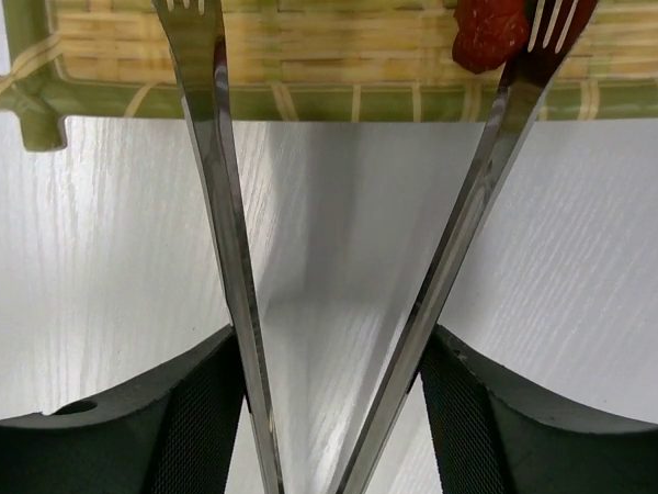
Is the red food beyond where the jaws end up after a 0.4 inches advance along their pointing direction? yes
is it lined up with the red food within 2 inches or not no
